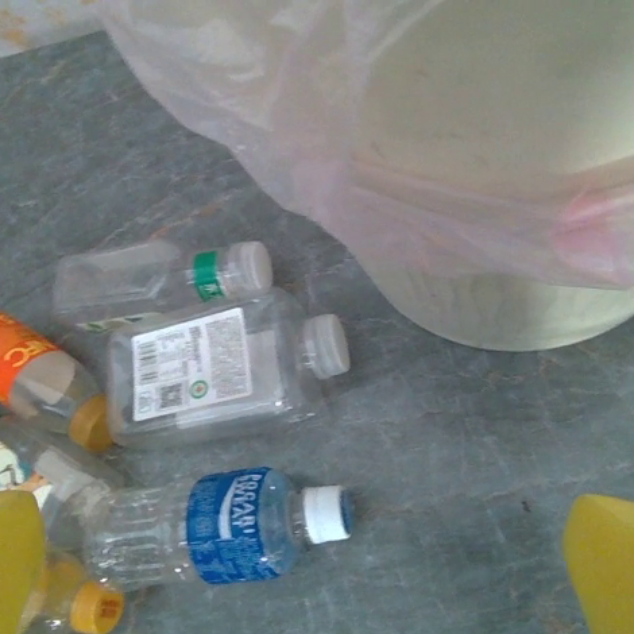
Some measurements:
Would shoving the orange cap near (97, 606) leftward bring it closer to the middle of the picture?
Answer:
No
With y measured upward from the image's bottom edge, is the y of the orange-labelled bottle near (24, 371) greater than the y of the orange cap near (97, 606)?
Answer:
Yes
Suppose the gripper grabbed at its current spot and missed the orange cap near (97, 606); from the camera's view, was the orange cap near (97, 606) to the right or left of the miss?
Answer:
Left
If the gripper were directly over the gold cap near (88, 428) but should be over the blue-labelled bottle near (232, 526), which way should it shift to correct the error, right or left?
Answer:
Right
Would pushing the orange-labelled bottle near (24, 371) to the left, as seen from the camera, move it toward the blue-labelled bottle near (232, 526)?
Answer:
No
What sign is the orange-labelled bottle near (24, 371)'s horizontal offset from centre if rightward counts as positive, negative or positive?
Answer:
Negative
